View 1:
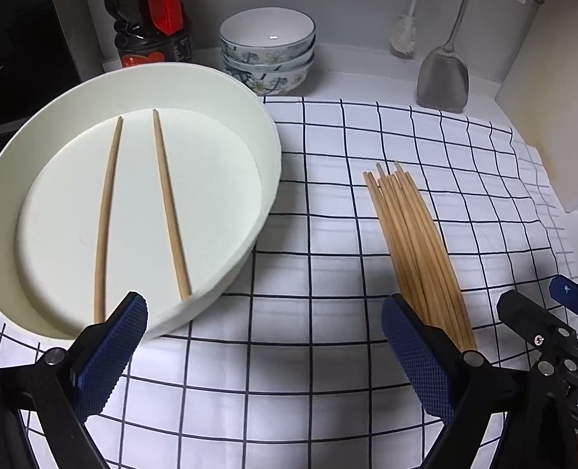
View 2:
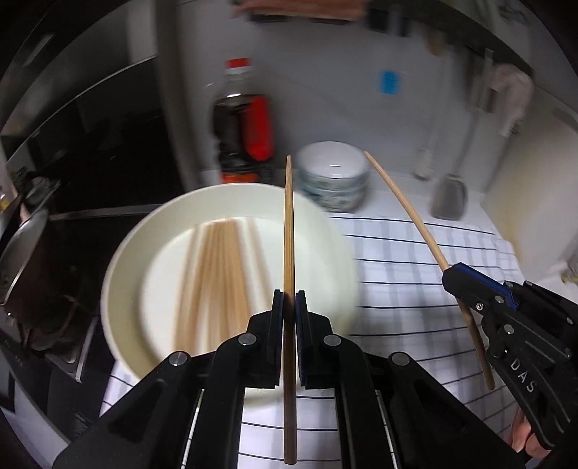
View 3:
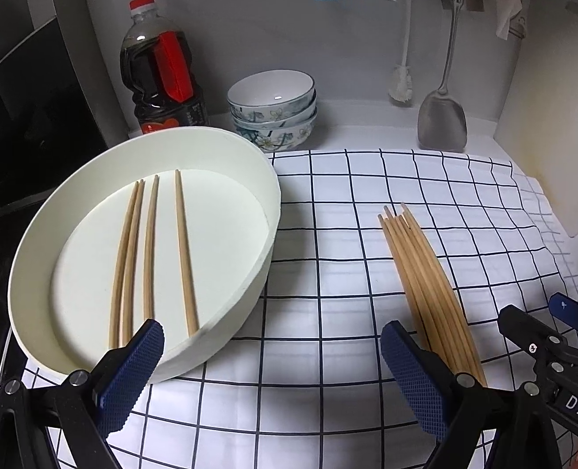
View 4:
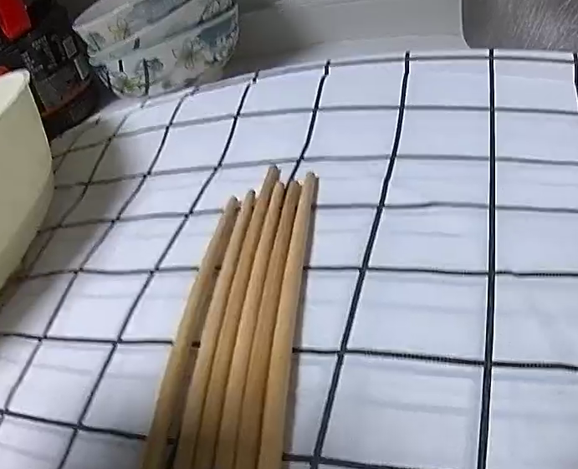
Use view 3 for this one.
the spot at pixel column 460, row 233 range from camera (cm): 27.3
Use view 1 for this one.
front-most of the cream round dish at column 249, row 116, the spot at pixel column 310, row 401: spot at pixel column 310, row 401
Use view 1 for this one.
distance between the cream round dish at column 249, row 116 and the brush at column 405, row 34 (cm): 30.2
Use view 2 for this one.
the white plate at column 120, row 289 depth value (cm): 21.1
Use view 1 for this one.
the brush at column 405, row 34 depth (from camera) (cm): 34.4
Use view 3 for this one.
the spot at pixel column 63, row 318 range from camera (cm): 19.2
